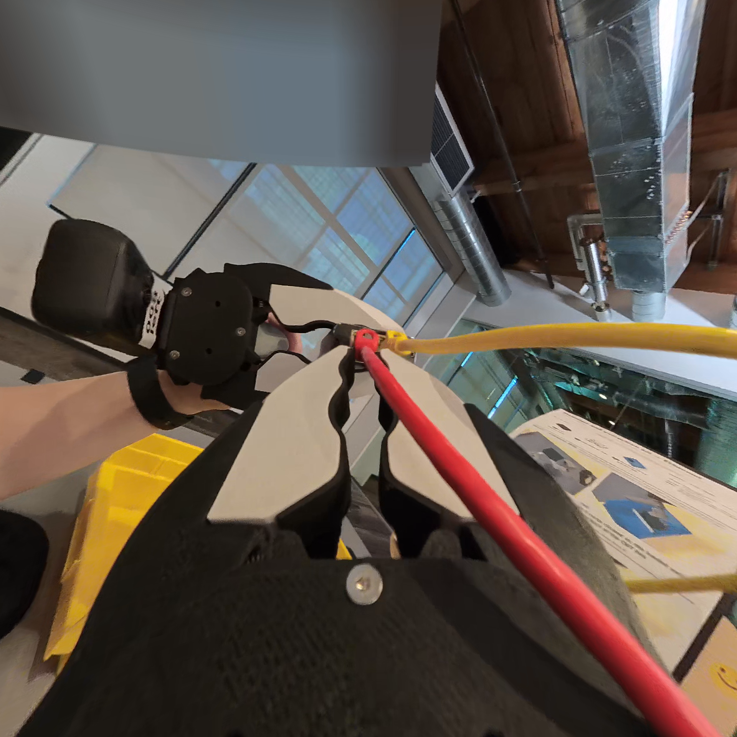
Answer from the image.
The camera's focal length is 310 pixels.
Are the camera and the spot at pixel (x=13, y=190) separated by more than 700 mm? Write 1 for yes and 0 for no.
1
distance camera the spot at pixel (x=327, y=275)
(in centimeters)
I'd say 317.6 cm.
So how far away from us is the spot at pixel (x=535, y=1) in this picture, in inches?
I'd say 72.1 in.
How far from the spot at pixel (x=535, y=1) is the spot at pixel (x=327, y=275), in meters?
Estimated: 2.298 m.
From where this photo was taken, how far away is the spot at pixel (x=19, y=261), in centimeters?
It's roughly 193.7 cm from the lens.
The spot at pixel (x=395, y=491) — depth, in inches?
2.8 in.
